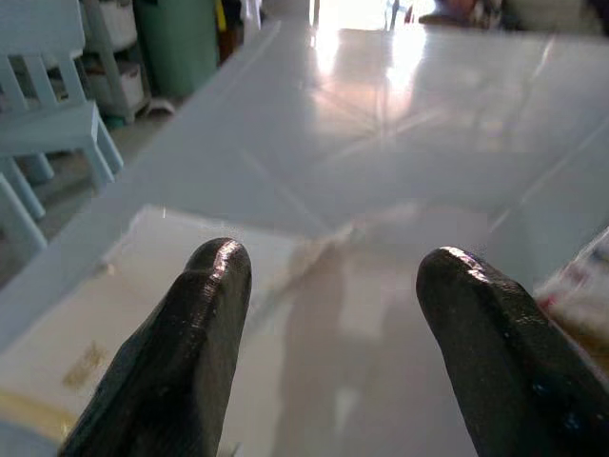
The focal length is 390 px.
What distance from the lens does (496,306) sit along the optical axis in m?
0.071

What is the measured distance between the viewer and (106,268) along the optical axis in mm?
168

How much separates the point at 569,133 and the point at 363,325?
0.961 ft

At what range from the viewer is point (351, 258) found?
0.185 meters

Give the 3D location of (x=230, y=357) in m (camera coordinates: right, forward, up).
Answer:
(-0.016, 0.082, -0.027)

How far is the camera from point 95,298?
15.4 cm

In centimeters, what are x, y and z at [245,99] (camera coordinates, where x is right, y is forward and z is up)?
(-5.6, 34.6, 11.5)

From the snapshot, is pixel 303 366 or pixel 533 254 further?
pixel 533 254

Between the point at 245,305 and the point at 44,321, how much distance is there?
3.72 inches

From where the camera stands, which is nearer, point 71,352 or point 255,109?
point 71,352

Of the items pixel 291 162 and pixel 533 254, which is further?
pixel 291 162

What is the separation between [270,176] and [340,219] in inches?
2.35

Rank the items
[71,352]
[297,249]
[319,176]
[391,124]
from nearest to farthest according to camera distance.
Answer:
[71,352] → [297,249] → [319,176] → [391,124]

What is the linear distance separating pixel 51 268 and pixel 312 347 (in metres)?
0.118

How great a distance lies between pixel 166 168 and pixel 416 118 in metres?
0.212

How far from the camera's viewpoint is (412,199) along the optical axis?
0.238m

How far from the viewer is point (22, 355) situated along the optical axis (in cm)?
12.9

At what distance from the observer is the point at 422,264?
10.1 centimetres

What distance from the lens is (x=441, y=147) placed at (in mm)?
296

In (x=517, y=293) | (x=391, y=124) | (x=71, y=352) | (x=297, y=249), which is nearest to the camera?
(x=517, y=293)

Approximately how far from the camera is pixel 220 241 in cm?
10.0

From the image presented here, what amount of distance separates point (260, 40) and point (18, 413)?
489 millimetres

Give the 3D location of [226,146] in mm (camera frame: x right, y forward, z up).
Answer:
(-58, 276, 59)
